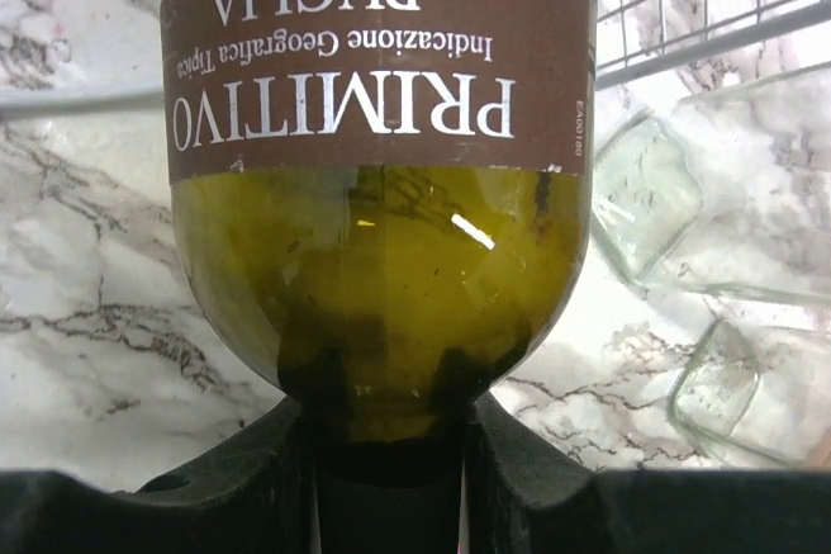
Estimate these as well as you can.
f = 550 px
Measure the gap from the fingertips to the labelled dark bottle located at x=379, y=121. Answer in cm. No need to be exact. Return JSON.

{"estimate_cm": 9}

In 3D, how far are the fingertips from the label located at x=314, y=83? Answer in cm. No need to be exact. Return JSON.

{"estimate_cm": 9}

